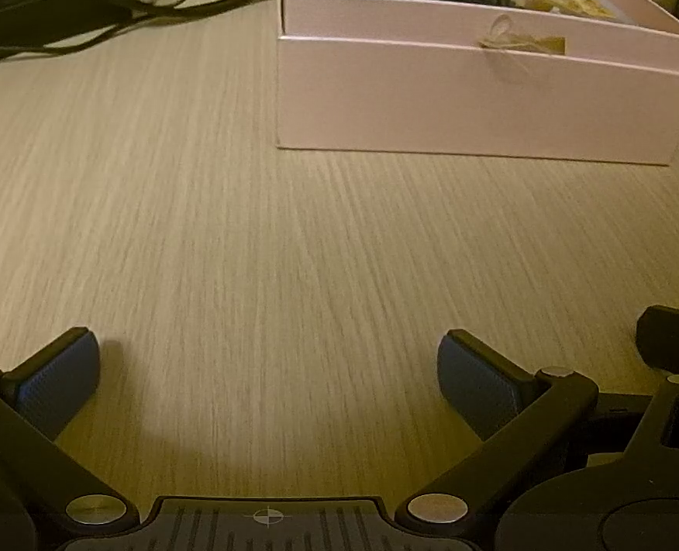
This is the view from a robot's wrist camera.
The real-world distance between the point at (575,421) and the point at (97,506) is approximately 0.069 m.
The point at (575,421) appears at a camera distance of 0.084 m.
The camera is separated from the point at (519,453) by 0.080 m.
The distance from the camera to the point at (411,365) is 0.174 m.
